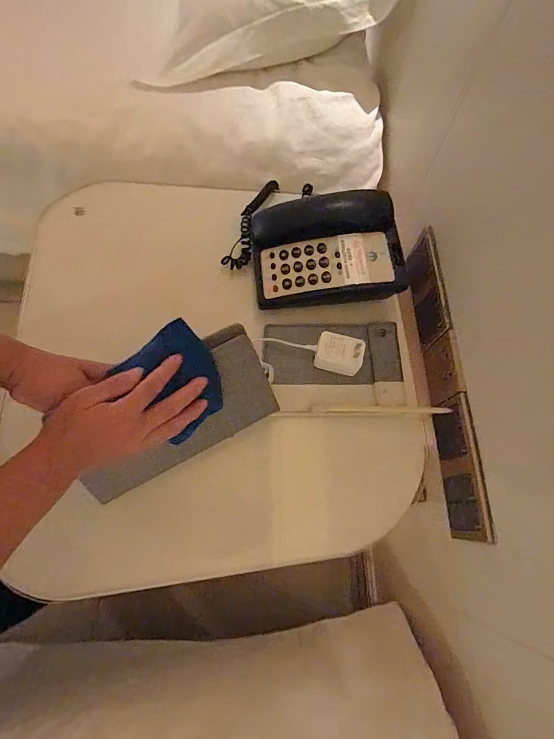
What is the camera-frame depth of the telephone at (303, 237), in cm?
54.6
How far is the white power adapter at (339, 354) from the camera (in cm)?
50.5
